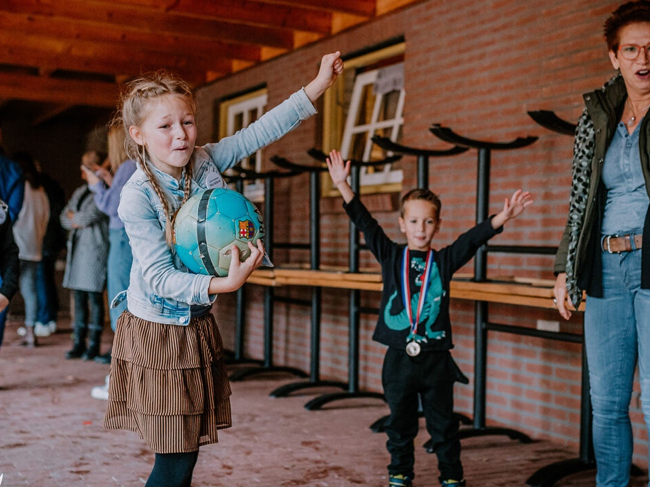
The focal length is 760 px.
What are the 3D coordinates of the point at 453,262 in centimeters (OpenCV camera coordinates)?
(48, 7, 283)

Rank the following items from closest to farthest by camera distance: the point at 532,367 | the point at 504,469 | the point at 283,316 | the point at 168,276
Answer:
the point at 168,276
the point at 504,469
the point at 532,367
the point at 283,316

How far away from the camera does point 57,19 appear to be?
19.4 feet

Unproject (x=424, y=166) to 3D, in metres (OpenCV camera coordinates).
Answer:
(0.51, -0.40, 3.94)

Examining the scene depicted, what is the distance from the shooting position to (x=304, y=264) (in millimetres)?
5805

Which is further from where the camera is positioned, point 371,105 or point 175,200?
point 371,105

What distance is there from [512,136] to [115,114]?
258cm

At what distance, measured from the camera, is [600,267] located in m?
2.42

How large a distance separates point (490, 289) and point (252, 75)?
13.3ft

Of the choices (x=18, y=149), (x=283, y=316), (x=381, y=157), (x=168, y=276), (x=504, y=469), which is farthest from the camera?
(x=18, y=149)

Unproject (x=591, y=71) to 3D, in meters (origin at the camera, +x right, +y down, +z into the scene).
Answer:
(1.29, -0.84, 3.66)

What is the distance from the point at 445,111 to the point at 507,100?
0.52m

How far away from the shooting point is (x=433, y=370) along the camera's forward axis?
2773mm

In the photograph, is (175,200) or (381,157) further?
(381,157)

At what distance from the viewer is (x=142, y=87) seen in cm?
186

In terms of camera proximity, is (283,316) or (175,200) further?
(283,316)

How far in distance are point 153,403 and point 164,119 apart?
26.8 inches

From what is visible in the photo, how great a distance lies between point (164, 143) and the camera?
1830 mm

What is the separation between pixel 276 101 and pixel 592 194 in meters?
4.25

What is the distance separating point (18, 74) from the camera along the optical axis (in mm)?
8428

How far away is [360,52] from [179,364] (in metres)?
4.00

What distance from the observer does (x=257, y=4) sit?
5589mm

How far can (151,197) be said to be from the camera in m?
1.82
